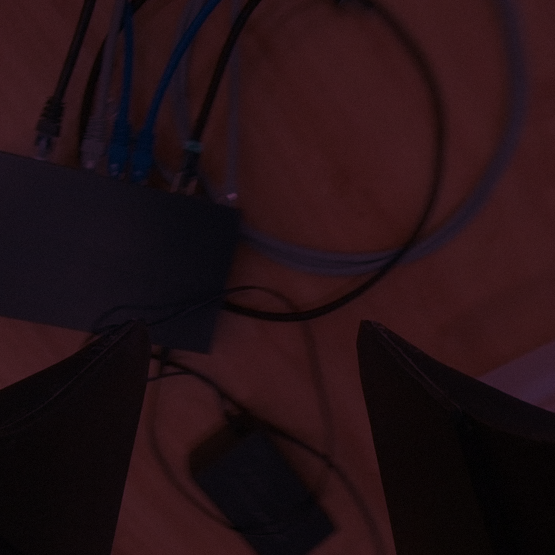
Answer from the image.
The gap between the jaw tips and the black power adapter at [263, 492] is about 9.2 inches.
